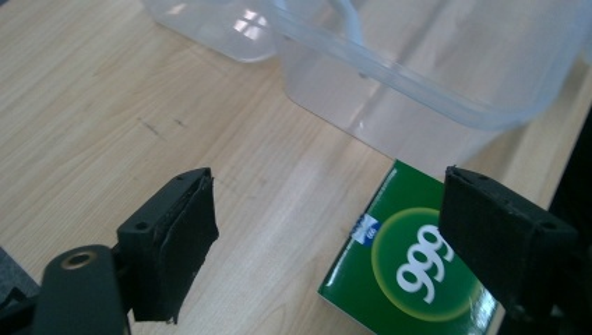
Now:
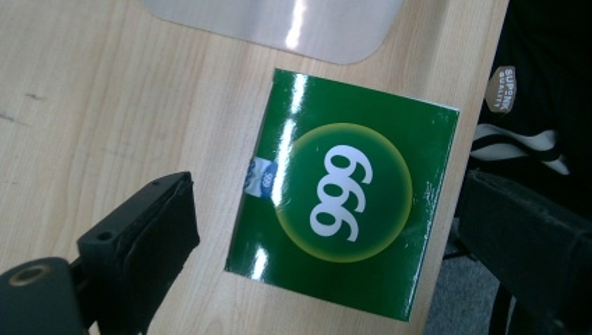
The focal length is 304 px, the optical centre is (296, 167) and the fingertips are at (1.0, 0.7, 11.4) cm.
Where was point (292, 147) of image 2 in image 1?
[395, 215]
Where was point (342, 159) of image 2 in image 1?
[432, 236]
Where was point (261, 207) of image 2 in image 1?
[361, 252]
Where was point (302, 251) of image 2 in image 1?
[384, 297]
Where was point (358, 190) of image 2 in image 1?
[439, 263]
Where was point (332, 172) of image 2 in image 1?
[422, 243]
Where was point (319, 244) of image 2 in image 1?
[399, 296]
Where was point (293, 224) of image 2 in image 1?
[383, 272]
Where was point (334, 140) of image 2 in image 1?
[428, 220]
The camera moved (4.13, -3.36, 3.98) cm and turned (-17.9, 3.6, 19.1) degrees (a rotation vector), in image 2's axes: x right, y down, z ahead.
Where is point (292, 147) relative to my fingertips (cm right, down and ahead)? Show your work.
In image 1: (395, 215)
Lens distortion: small
With the camera's turn undone = (395, 215) rotated by (17.9, -3.6, -19.1) degrees = (370, 89)
Parallax in x = 370 − 292 = 78 px
Pixels from centre = 370 − 296 = 74 px
Depth = (focal length × move right − pixels from centre × move ahead) / parallax = (304 × 4.13 − 74 × 3.98) / 78 = (1255.52 − 294.52) / 78 = 961 / 78 = 12.3 cm
Right of the camera = (x − centre x) × depth / focal length = (292 − 296) × 12.3 / 304 = -0.2 cm
Down from the camera = (y − centre y) × depth / focal length = (147 − 167) × 12.3 / 304 = -0.8 cm
From the fingertips = (right, down, depth) − fingertips = (-0.2, -0.8, 12.3) − (1.0, 0.7, 11.4) = (-1.2, -1.5, 0.9) cm
If I closed now, would that point be between the fingertips? maybe
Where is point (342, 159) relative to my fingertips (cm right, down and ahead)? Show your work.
In image 1: (432, 236)
Lens distortion: small
With the camera's turn undone = (432, 236) rotated by (17.9, -3.6, -19.1) degrees = (409, 97)
Parallax in x = 409 − 342 = 67 px
Pixels from centre = 409 − 296 = 113 px
Depth = (focal length × move right − pixels from centre × move ahead) / parallax = (304 × 4.13 − 113 × 3.98) / 67 = (1255.52 − 449.74) / 67 = 805.78 / 67 = 12.0 cm
Right of the camera = (x − centre x) × depth / focal length = (342 − 296) × 12.0 / 304 = 1.8 cm
Down from the camera = (y − centre y) × depth / focal length = (159 − 167) × 12.0 / 304 = -0.3 cm
From the fingertips = (right, down, depth) − fingertips = (1.8, -0.3, 12.0) − (1.0, 0.7, 11.4) = (0.8, -1.0, 0.6) cm
If I closed now, would that point be between the fingertips? maybe
